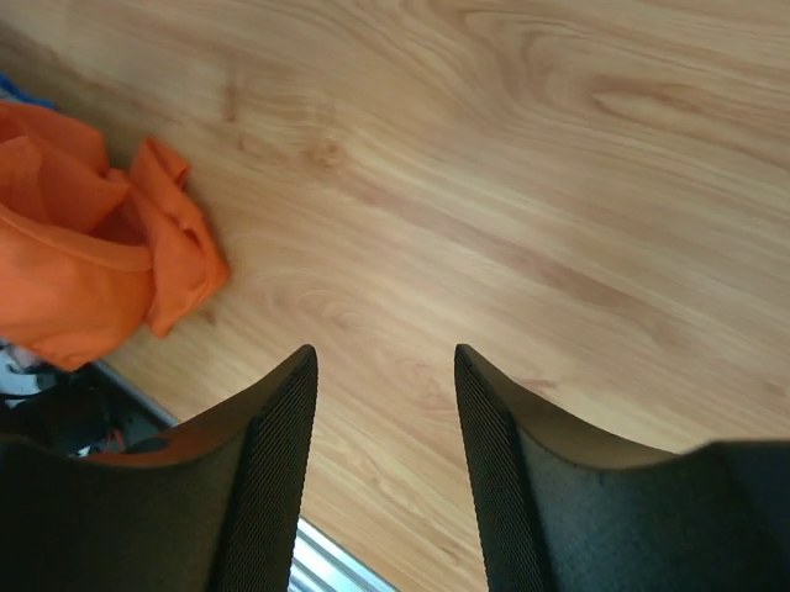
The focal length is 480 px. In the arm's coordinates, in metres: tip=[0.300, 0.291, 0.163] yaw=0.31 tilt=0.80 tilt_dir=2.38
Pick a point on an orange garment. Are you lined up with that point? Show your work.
Orange garment: pixel (108, 252)
Where the gripper would land if lowered straight down: (500, 288)
Offset right in the image ≈ -0.268 m
Offset up in the image ≈ 0.016 m
Image right, in the arm's axes = (cos(yaw), sin(yaw)) = (cos(0.31), sin(0.31)) = (0.952, 0.305)
Image up, in the arm's axes = (-sin(yaw), cos(yaw)) = (-0.305, 0.952)
Move = offset right × image right + offset up × image up = -0.268 × (0.952, 0.305) + 0.016 × (-0.305, 0.952) = (-0.260, -0.067) m
Goal = tip + move = (0.300, 0.291) + (-0.260, -0.067) = (0.040, 0.224) m
Distance to move = √((-0.260)² + (-0.067)²) = 0.268 m
Lined up (within 0.02 m)? 0.268 ≥ 0.02, so no
